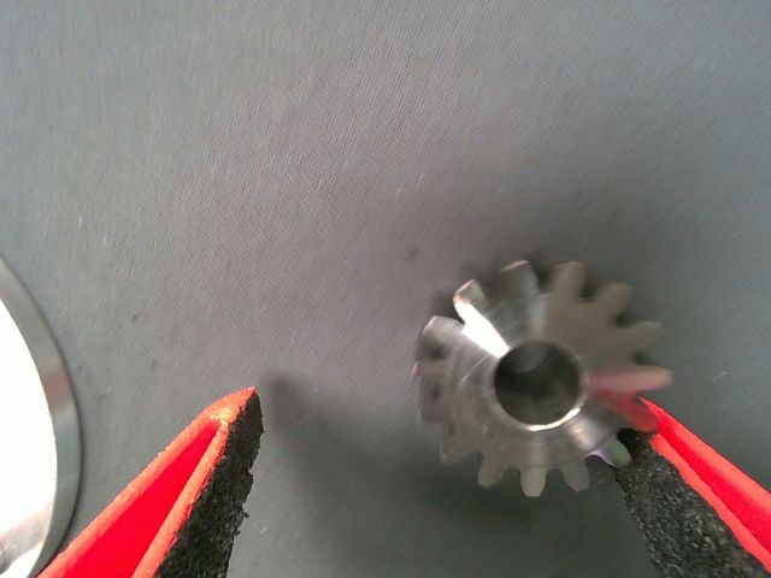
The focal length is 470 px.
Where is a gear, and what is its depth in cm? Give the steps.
Location: (531, 384)
Edge pixels: (420, 394), (636, 363)
Span in the image = sqrt((636 - 420)**2 + (394 - 363)**2) = 218 px
Actual span ~ 4.0 cm
Depth = focal length * actual span / span in the image = 470 * 4.0 / 218 = 8.6 cm
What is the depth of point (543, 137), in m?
0.094
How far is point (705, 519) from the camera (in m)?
0.066
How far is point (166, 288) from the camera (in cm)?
10.8
